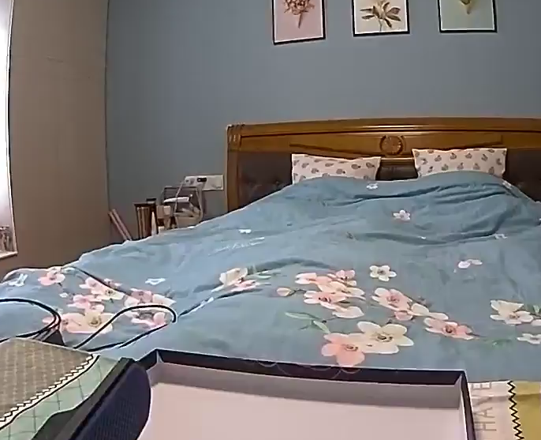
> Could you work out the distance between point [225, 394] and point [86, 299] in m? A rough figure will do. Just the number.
0.7
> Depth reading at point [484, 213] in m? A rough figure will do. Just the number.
1.7
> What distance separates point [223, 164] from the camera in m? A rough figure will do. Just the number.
2.8
